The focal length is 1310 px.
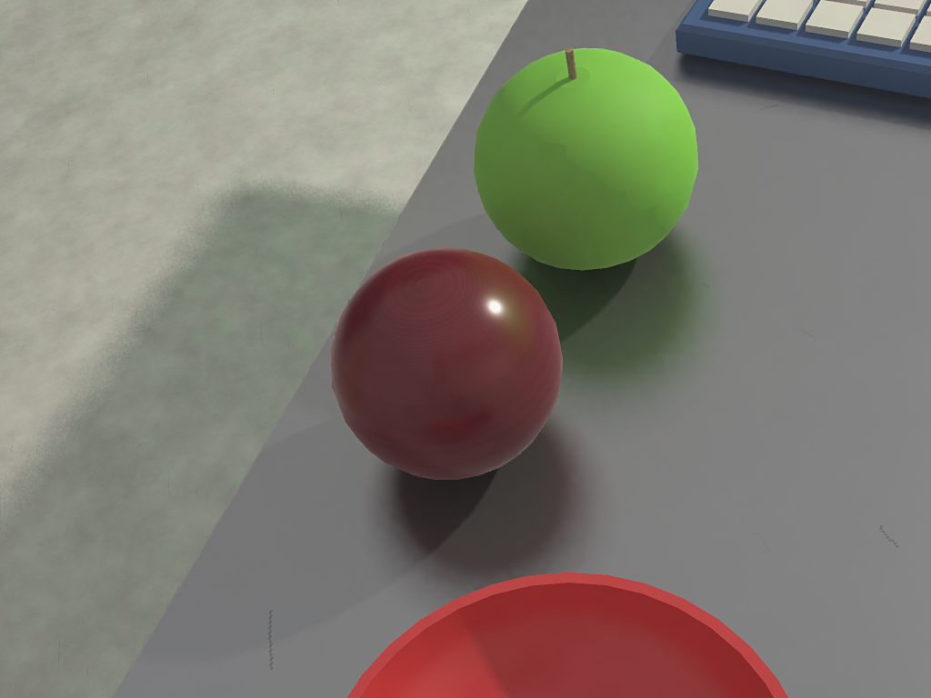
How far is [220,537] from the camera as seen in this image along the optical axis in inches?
15.48

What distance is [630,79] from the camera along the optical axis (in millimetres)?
401

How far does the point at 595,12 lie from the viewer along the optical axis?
53.6 centimetres

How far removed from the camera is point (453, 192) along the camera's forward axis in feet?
1.57

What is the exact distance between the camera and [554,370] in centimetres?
36.4

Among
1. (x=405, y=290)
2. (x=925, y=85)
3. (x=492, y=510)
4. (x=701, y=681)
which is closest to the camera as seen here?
(x=701, y=681)

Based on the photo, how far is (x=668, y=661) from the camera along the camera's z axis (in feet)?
1.07

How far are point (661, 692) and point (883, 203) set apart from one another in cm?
19.5

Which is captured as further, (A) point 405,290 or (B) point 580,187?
(B) point 580,187

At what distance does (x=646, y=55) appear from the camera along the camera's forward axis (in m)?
0.51

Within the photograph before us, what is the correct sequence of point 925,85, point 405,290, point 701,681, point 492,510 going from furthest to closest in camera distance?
point 925,85
point 492,510
point 405,290
point 701,681

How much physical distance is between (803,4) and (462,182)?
0.14m

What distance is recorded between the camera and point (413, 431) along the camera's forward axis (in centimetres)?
35.1

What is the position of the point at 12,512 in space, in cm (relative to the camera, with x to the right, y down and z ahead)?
(-45.0, 16.2, 130.3)

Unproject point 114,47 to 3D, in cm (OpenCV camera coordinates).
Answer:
(-49.1, -42.1, 183.4)

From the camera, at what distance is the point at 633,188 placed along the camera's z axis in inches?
15.53

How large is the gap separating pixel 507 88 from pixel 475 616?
6.71 inches

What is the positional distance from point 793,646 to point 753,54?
24.1 centimetres

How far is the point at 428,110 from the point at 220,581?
1282 mm

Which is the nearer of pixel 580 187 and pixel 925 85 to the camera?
pixel 580 187

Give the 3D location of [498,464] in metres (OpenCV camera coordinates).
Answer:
(0.009, 0.033, 0.369)

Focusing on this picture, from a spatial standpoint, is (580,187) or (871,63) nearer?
(580,187)

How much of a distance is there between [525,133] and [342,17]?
1.45m
